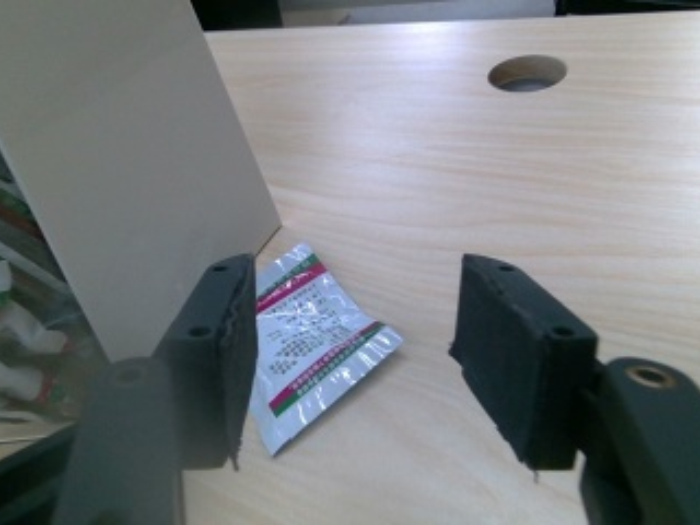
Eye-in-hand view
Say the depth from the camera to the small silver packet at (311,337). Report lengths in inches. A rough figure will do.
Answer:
The small silver packet at (311,337) sits about 8 inches away.
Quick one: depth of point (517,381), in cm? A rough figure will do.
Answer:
Looks like 8 centimetres.
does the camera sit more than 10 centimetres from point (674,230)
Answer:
Yes
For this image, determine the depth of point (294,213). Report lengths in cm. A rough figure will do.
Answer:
28 centimetres from the camera.
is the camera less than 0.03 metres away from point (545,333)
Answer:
No
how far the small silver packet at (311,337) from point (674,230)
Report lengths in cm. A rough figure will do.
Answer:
The distance is about 17 centimetres.
